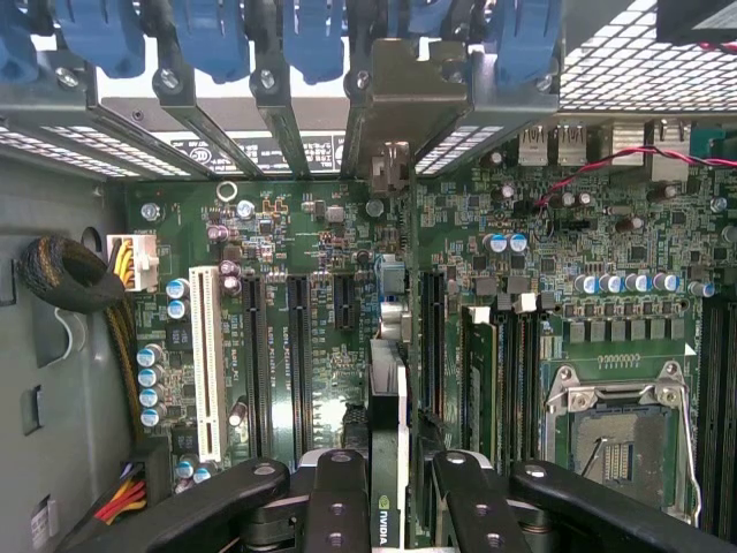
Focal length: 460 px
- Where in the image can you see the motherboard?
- (553, 230)
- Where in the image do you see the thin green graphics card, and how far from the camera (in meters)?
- (390, 427), 0.126m
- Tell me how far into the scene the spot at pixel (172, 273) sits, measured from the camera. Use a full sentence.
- Seen from the camera, the spot at pixel (172, 273) lies at a depth of 0.203m.
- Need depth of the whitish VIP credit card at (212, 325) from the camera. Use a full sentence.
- I can't find the whitish VIP credit card in this picture.
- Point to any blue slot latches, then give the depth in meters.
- (312, 35), 0.084m
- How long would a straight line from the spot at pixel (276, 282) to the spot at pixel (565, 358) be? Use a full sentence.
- The spot at pixel (276, 282) and the spot at pixel (565, 358) are 0.144m apart.
